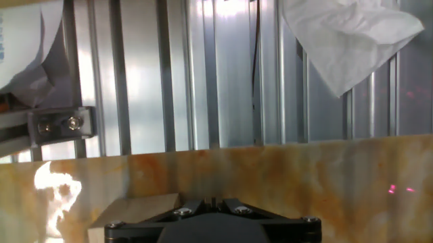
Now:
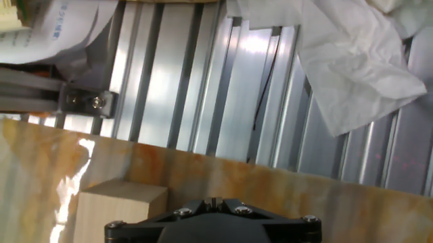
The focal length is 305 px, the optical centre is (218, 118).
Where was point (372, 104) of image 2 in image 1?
[369, 54]
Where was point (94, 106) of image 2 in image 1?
[71, 128]
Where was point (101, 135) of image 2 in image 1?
[88, 157]
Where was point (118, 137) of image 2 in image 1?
[108, 154]
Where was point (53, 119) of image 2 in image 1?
[27, 152]
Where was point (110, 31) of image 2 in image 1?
[64, 35]
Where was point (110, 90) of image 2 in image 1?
[84, 104]
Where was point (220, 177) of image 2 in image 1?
[231, 168]
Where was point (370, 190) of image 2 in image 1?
[383, 141]
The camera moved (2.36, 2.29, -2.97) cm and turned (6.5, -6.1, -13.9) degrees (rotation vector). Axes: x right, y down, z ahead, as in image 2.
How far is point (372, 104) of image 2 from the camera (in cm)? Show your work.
Same point in image 1: (369, 54)
Lens distortion: small
Corrected for the turn = (369, 54) rotated by (-6.5, 6.1, 13.9) degrees = (417, 130)
Parallax in x = 417 - 372 = 45 px
Pixels from centre = 417 - 218 = 199 px
Depth = (focal length × move right - pixels from centre × move ahead) / parallax = (305 × 2.36 - 199 × (-2.97)) / 45 = (719.8 - (-591.03)) / 45 = 1310.83 / 45 = 29.1 cm
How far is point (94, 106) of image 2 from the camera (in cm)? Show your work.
Same point in image 1: (71, 128)
Lens distortion: small
Corrected for the turn = (71, 128) rotated by (-6.5, 6.1, 13.9) degrees = (106, 131)
Parallax in y = 131 - 106 = 25 px
Pixels from centre = 131 - 118 = 13 px
Depth = (focal length × move down - pixels from centre × move ahead) / parallax = (305 × 2.29 - 13 × (-2.97)) / 25 = (698.45 - (-38.61)) / 25 = 737.06 / 25 = 29.5 cm
